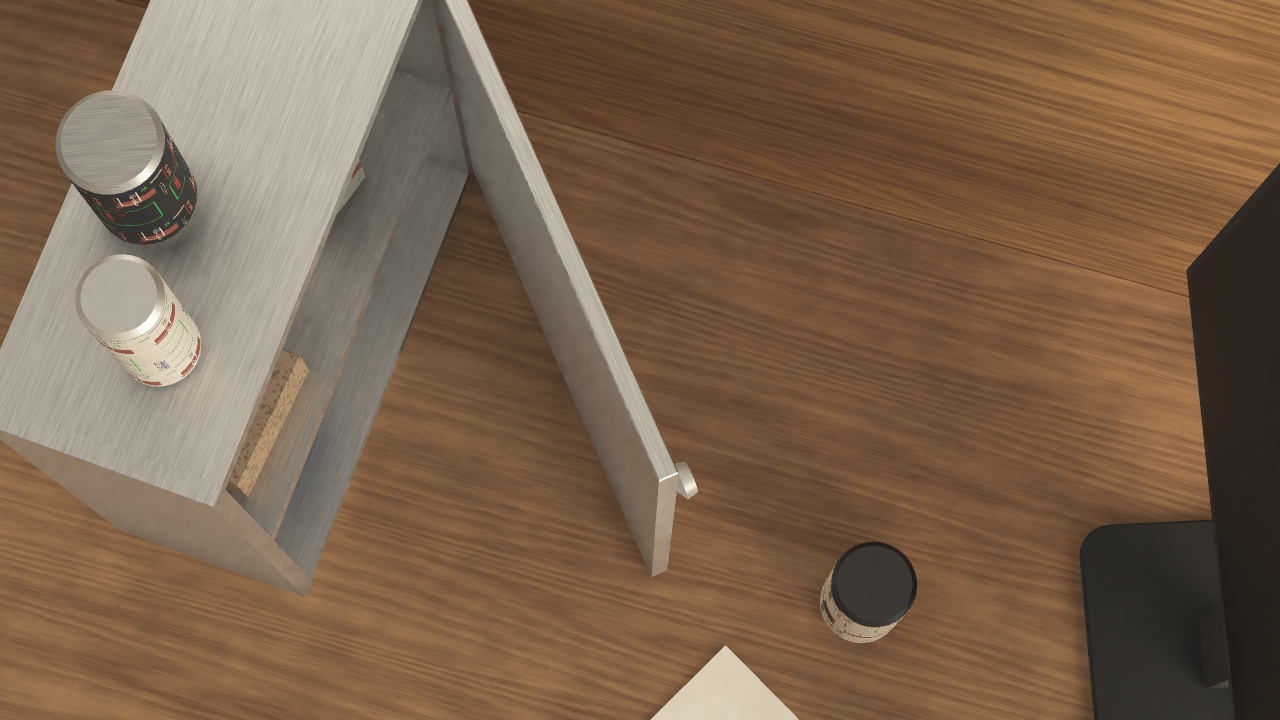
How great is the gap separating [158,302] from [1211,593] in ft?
3.125

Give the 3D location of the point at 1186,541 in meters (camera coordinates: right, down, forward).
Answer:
(0.447, 0.148, 1.979)

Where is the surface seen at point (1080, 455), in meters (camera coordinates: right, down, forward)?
(0.365, 0.079, 2.005)

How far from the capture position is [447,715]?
1954 mm

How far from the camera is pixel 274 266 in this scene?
1.569m

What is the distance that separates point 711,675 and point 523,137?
1.848 ft

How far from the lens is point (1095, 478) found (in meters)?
2.000

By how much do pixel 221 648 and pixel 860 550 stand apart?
527mm

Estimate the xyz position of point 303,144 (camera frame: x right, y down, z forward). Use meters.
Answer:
(-0.221, -0.141, 1.587)

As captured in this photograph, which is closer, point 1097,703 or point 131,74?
point 131,74

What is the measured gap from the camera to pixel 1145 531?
1981mm

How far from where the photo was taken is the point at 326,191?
1.580 metres

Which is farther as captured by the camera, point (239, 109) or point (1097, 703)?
point (1097, 703)

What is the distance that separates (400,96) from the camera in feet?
5.989

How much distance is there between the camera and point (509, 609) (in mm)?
1974

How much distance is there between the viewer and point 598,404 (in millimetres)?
1765

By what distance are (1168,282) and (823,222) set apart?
541mm

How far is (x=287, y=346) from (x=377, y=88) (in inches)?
10.46

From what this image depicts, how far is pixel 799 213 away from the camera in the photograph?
2.050 metres

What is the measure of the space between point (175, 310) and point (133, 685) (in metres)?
0.590
